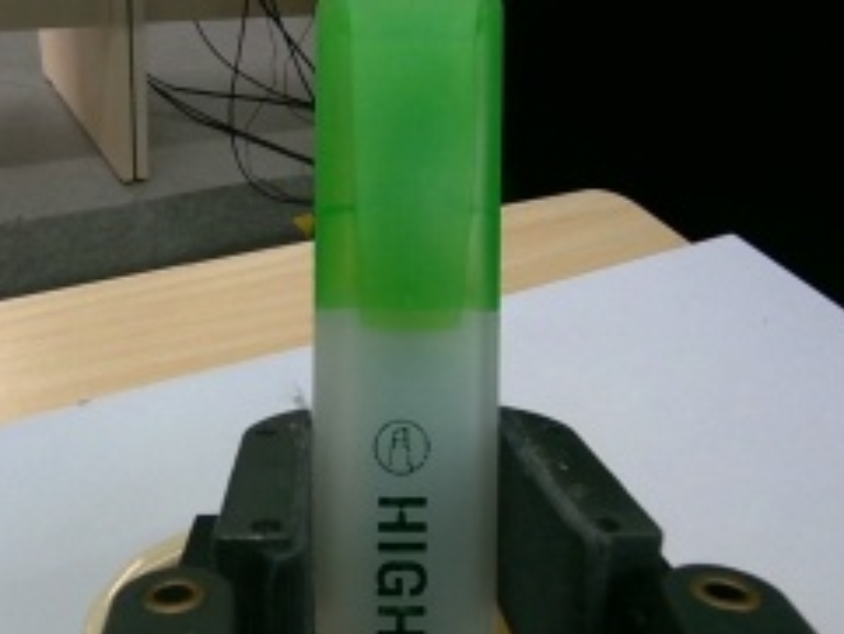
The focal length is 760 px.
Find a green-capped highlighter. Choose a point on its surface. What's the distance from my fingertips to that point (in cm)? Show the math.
Where the fingertips would meet: pixel (404, 471), depth: about 11.4 cm
Green-capped highlighter: pixel (407, 50), depth: about 8.3 cm
Ahead = object depth - fingertip depth = 8.3 - 11.4 = -3.1 cm
Right of the fingertips: about -0.2 cm
Down from the fingertips: about -4.8 cm
Distance = sqrt(ahead^2 + right^2 + down^2) = sqrt((-3.1)^2 + (-0.2)^2 + (-4.8)^2) = 5.7 cm
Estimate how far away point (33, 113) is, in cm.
187.9
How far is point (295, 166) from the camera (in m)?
1.891
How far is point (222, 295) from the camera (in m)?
0.388
